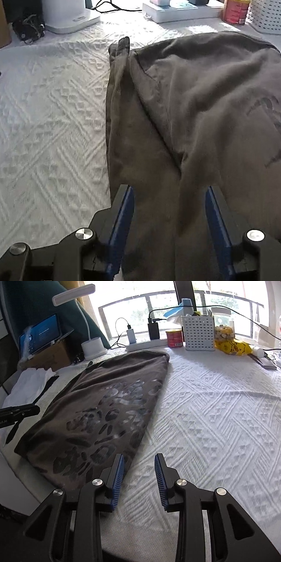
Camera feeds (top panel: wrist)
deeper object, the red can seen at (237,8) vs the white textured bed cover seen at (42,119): red can
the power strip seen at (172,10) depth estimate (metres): 0.368
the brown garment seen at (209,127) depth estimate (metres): 0.178
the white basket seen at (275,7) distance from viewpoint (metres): 0.332
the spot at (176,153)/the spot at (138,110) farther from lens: spot at (138,110)
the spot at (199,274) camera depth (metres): 0.112
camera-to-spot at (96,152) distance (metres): 0.195
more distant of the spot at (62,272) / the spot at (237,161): spot at (237,161)
